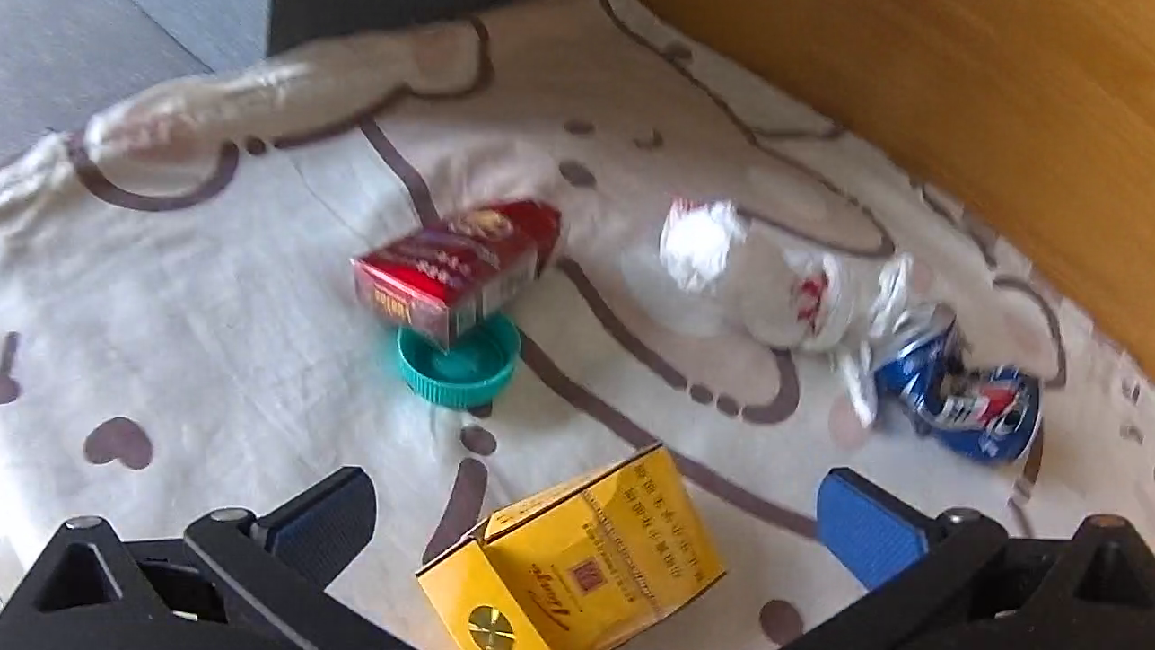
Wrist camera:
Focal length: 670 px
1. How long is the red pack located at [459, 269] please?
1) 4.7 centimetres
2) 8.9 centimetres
2
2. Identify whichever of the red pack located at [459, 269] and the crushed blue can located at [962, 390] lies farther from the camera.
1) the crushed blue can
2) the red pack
1
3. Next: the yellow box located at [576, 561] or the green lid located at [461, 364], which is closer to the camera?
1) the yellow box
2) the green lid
1
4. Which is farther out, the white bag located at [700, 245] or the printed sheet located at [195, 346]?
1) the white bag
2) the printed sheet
1
